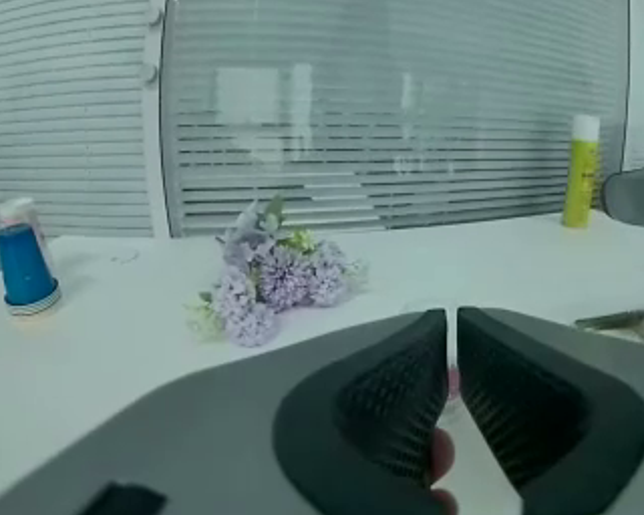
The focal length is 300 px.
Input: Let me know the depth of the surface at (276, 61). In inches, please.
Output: Approx. 18 in.
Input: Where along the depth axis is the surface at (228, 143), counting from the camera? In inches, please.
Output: Approx. 21 in.
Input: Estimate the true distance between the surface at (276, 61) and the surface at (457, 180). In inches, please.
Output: Approx. 16 in.
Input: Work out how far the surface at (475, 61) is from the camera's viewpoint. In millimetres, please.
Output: Approx. 442 mm.
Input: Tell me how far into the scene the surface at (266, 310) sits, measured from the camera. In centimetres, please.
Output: Approx. 32 cm.
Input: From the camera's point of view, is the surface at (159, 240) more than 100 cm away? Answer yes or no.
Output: No.
